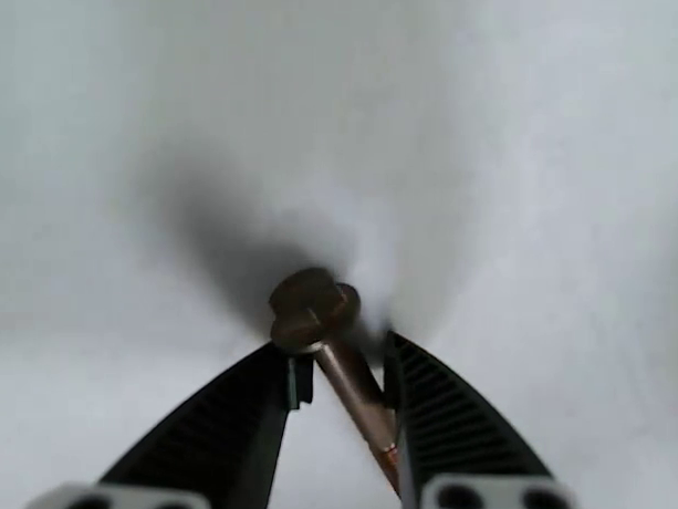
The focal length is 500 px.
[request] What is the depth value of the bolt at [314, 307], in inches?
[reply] 4.1
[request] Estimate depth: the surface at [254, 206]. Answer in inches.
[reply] 4.1
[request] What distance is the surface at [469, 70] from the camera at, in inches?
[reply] 3.7
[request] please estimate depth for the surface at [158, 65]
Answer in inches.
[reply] 3.6
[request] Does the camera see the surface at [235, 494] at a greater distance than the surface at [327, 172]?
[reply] Nope.
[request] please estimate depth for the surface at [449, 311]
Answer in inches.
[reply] 4.5
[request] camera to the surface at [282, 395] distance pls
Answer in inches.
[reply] 4.4
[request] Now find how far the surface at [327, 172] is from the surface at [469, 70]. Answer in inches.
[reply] 1.3
